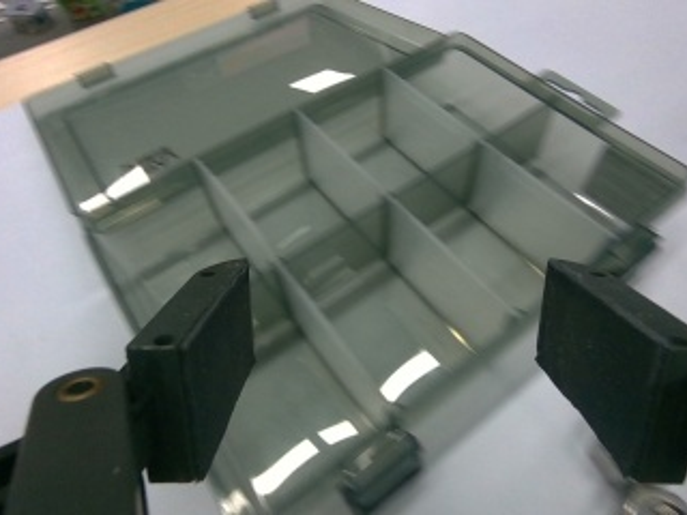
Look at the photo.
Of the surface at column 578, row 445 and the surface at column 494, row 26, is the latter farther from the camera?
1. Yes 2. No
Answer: 1
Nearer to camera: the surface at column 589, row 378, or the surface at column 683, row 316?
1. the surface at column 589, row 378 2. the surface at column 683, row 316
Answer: 1
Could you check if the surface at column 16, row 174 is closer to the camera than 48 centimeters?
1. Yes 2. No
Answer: 1
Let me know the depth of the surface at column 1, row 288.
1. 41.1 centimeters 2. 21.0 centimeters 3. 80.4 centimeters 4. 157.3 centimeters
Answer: 2
